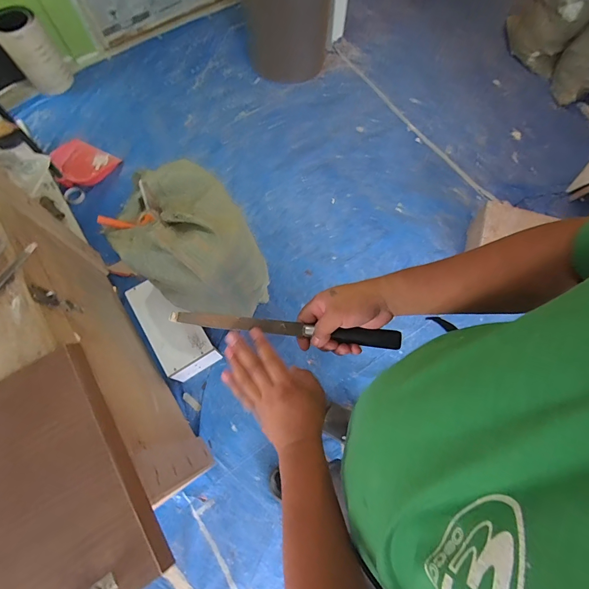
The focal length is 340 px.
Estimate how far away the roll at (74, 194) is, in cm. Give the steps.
Edges: (63, 196), (85, 196)
Real size ≈ 10.4 cm
Size in the image = 85 − 63 = 22 px
Depth = focal length × real size / size in the image = 340 × 10.4 / 22 = 160.7 cm
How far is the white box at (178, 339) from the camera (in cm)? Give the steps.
Edges: (143, 281), (198, 373)
Real size ≈ 40.6 cm
Size in the image = √((198 − 143)² + (373 − 281)²) = 107 px
Depth = focal length × real size / size in the image = 340 × 40.6 / 107 = 129.0 cm
